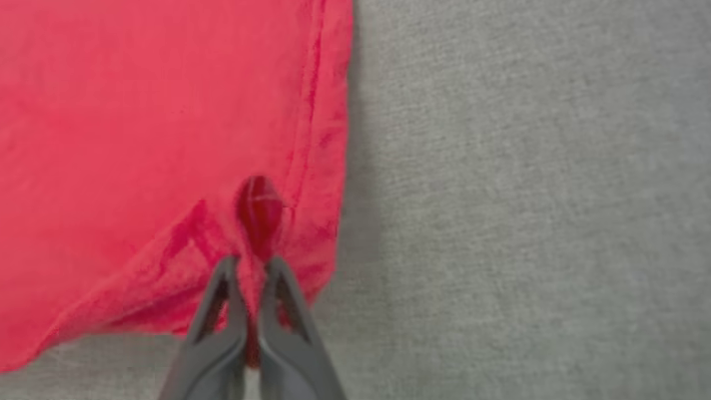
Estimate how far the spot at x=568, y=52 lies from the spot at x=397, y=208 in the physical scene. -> It's about 7.5 cm.
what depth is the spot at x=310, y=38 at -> It's roughly 19.5 cm from the lens.
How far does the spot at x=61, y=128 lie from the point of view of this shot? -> 21.0 cm from the camera.
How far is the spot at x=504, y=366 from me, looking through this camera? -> The camera is 13.8 cm from the spot at x=504, y=366.
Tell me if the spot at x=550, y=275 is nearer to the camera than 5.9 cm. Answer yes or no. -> no
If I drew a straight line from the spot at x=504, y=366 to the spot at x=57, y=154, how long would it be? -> Roughly 19.8 cm in a straight line.
